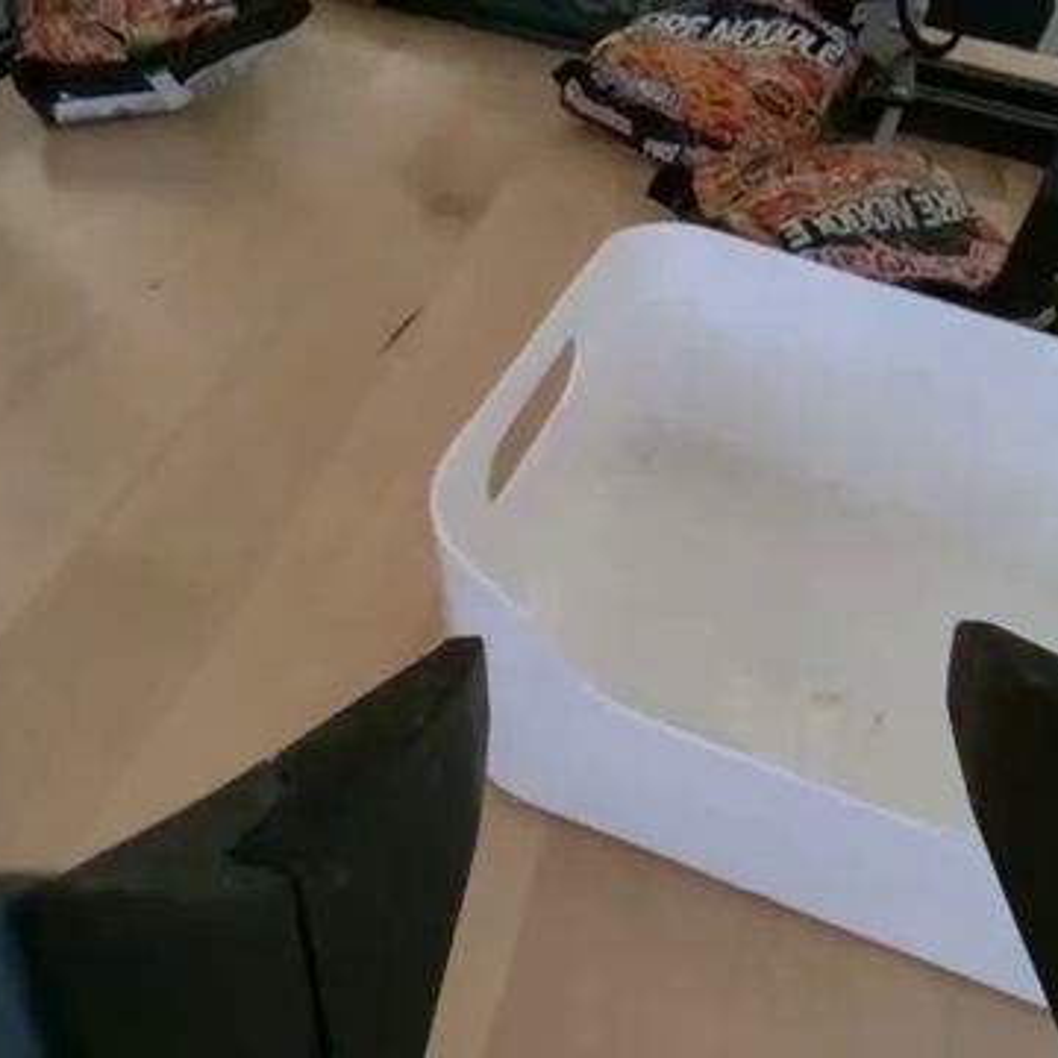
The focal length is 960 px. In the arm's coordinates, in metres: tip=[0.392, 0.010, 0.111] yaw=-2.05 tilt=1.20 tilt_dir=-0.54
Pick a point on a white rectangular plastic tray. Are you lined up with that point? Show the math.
White rectangular plastic tray: at (841, 468)
Going straight down, the gripper lands at: (566, 1049)
Gap right in the image: about 0.078 m
Gap up in the image: about 0.167 m
Image right, in the arm's axes = (cos(yaw), sin(yaw)) = (cos(-2.05), sin(-2.05)) = (-0.461, -0.887)
Image up, in the arm's axes = (-sin(yaw), cos(yaw)) = (0.887, -0.461)
Move = gap right * image right + gap up * image up = 0.078 * (-0.461, -0.887) + 0.167 * (0.887, -0.461) = (0.112, -0.146) m
Goal = tip + move = (0.392, 0.010) + (0.112, -0.146) = (0.504, -0.136) m
Distance to move = sqrt(0.112^2 + (-0.146)^2) = 0.184 m
Lined up (within 0.02 m)? 0.184 >= 0.02, so no
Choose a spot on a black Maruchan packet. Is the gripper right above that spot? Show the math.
Black Maruchan packet: at (119, 57)
Going straight down, the gripper lands at: (566, 1049)
Gap right in the image: about -0.201 m
Gap up in the image: about 0.341 m
Image right, in the arm's axes = (cos(yaw), sin(yaw)) = (cos(-2.05), sin(-2.05)) = (-0.461, -0.887)
Image up, in the arm's axes = (-sin(yaw), cos(yaw)) = (0.887, -0.461)
Move = gap right * image right + gap up * image up = -0.201 * (-0.461, -0.887) + 0.341 * (0.887, -0.461) = (0.395, 0.021) m
Goal = tip + move = (0.392, 0.010) + (0.395, 0.021) = (0.787, 0.031) m
Distance to move = sqrt(0.395^2 + 0.021^2) = 0.396 m
Lined up (within 0.02 m)? 0.396 >= 0.02, so no
